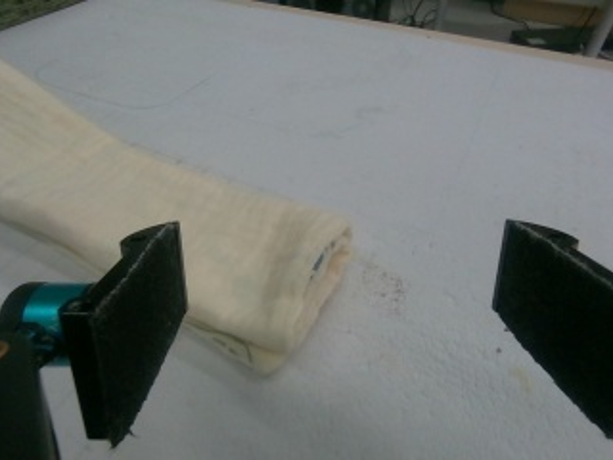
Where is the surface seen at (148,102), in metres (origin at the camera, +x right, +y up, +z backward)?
(-0.118, 0.095, -0.307)

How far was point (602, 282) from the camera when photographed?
0.07m

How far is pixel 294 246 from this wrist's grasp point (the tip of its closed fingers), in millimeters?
59

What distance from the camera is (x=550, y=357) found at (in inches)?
3.32

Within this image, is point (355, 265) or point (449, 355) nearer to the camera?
point (449, 355)

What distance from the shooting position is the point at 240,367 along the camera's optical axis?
161mm

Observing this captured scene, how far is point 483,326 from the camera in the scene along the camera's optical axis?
17.4 centimetres

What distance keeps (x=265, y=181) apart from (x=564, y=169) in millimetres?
177

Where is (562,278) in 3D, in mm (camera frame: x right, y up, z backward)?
(49, -9, -81)

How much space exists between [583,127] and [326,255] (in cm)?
22.7

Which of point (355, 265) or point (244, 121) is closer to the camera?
point (355, 265)

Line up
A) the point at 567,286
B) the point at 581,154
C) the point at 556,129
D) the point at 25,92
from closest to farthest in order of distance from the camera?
the point at 567,286 < the point at 25,92 < the point at 581,154 < the point at 556,129

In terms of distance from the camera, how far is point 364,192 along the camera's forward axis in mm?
234

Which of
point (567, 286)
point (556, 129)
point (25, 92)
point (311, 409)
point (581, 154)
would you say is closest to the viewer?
point (567, 286)

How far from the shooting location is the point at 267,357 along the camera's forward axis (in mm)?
155

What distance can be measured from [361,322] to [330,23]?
345 mm

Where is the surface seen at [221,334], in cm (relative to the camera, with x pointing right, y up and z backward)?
(-3.4, -4.2, -16.5)

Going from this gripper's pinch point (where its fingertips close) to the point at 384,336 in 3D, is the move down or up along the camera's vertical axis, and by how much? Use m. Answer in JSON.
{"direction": "down", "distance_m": 0.037}

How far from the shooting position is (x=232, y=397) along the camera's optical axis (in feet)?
0.50

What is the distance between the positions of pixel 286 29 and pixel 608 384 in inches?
16.13

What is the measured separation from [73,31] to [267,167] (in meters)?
0.31

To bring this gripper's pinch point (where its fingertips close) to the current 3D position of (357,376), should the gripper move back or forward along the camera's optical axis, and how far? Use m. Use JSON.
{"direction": "forward", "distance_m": 0.046}

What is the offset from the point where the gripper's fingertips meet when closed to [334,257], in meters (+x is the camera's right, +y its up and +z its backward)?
(0.006, -0.005, -0.065)

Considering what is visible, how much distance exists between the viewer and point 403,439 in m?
0.14

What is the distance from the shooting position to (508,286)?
99 mm

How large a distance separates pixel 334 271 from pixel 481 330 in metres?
0.07

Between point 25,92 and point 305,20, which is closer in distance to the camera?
point 25,92
